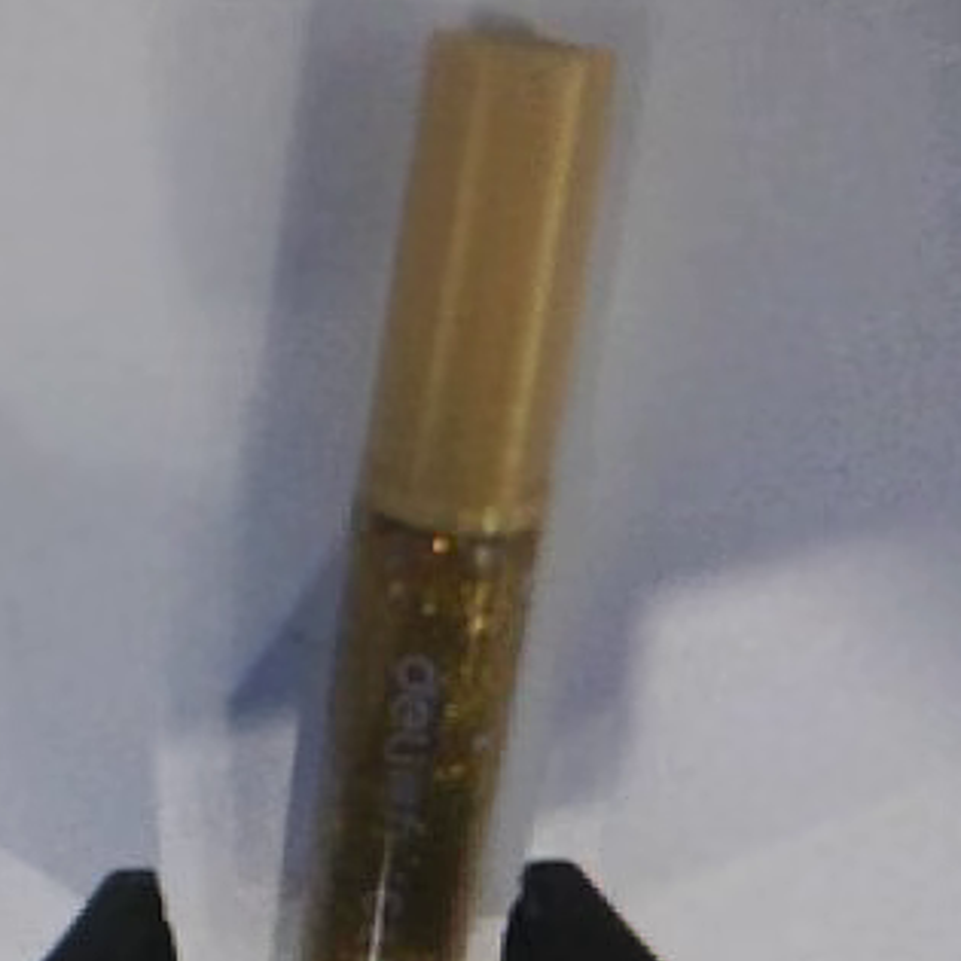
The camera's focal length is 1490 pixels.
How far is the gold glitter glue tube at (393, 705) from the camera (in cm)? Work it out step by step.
Physical size ≈ 1.4 cm
Opposite edges: (331, 696), (506, 723)
Size in the image = √((506 − 331)² + (723 − 696)²) = 177 px
Depth = focal length × physical size / size in the image = 1490 × 1.4 / 177 = 11.8 cm
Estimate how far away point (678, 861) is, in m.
0.131
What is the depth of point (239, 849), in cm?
13.3
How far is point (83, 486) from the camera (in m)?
0.119
